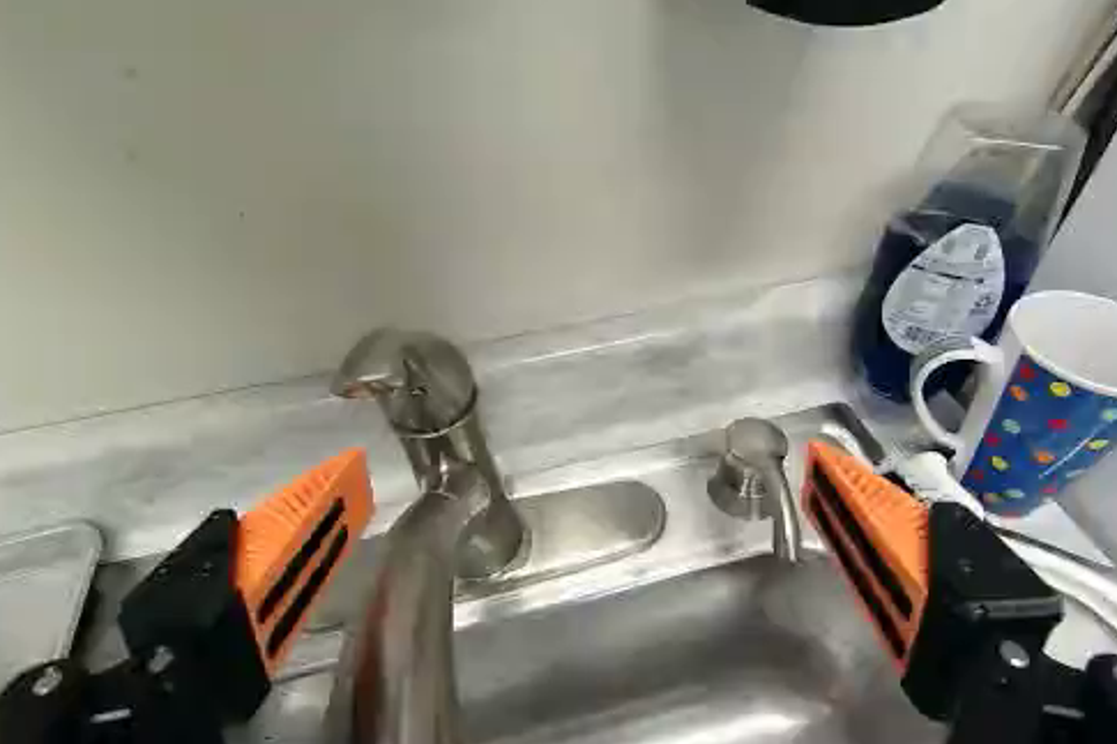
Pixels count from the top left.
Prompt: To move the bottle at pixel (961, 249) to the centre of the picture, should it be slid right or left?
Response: left

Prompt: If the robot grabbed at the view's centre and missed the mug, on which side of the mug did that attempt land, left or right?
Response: left

